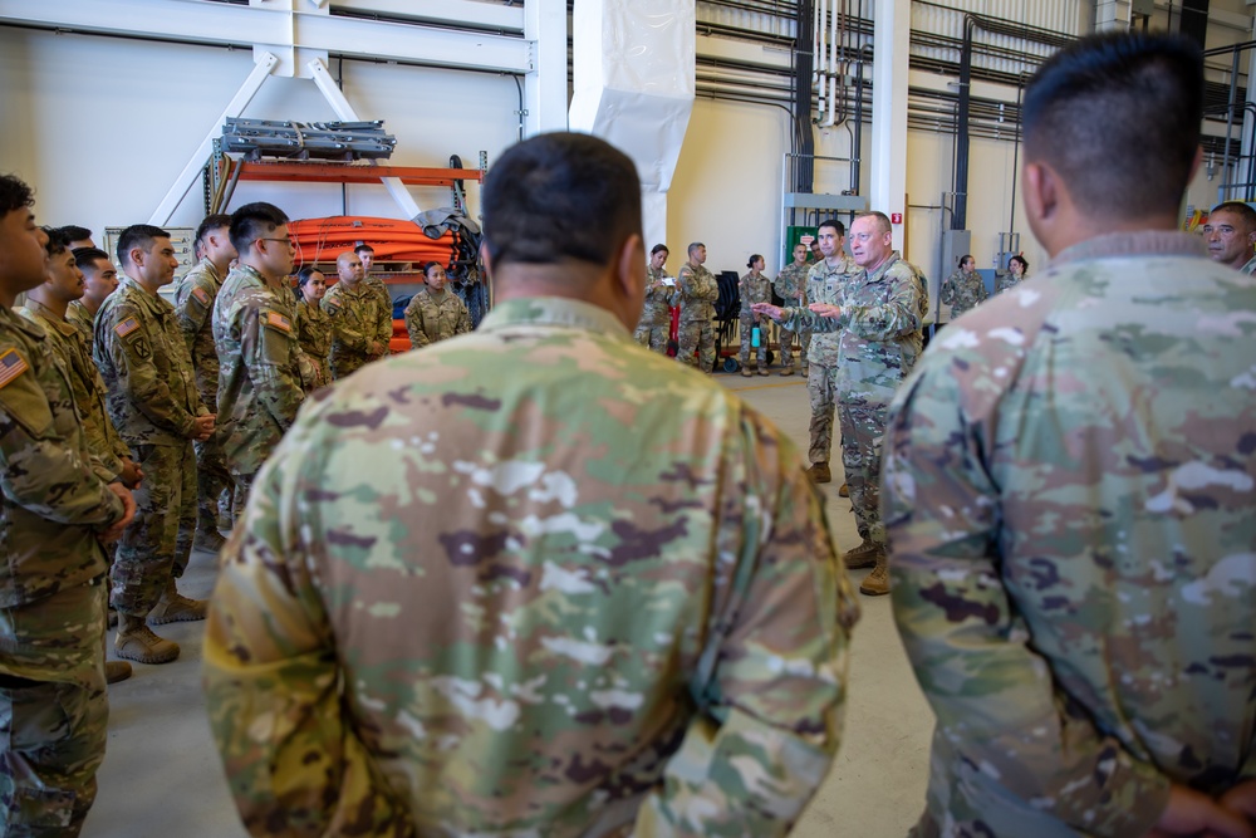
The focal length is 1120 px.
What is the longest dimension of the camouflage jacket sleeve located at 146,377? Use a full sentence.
At full length, the camouflage jacket sleeve located at 146,377 measures close to 0.58 m.
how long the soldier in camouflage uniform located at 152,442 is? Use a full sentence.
Based on the photo, the length of the soldier in camouflage uniform located at 152,442 is estimated at 1.76 m.
